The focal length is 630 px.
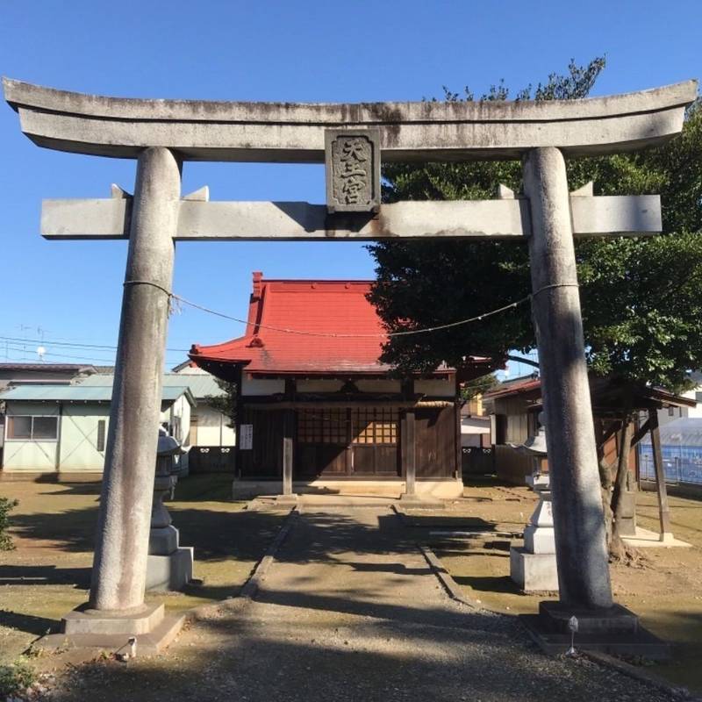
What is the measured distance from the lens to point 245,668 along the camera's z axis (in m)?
5.04

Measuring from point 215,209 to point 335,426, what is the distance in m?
13.4

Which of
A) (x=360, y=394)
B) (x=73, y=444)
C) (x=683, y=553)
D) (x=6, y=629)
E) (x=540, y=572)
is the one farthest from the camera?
(x=73, y=444)

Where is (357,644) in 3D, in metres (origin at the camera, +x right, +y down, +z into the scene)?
(0.06, 2.63, 5.69)

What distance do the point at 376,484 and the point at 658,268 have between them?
12.4 meters

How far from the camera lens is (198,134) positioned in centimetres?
643

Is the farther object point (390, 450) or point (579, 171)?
point (390, 450)

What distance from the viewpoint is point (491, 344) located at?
8805 millimetres

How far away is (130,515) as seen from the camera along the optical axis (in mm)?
5715

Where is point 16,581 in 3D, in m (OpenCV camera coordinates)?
(-4.43, 3.05, 8.40)

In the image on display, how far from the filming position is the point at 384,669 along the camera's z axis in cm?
504

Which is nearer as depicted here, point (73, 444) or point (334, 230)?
point (334, 230)

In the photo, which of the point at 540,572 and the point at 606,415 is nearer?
the point at 540,572

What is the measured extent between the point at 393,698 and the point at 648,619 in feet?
12.6

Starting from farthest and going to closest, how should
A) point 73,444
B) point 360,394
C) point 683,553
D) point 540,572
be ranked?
point 73,444
point 360,394
point 683,553
point 540,572

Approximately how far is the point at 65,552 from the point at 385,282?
23.4 feet

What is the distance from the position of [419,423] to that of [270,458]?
15.1 ft

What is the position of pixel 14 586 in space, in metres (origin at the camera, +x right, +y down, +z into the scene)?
(-4.25, 2.98, 8.02)

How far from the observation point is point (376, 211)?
6453 millimetres

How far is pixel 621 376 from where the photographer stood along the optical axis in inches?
362

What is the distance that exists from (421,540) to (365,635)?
641cm

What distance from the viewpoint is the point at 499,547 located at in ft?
37.5

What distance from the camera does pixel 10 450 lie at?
25.6 m
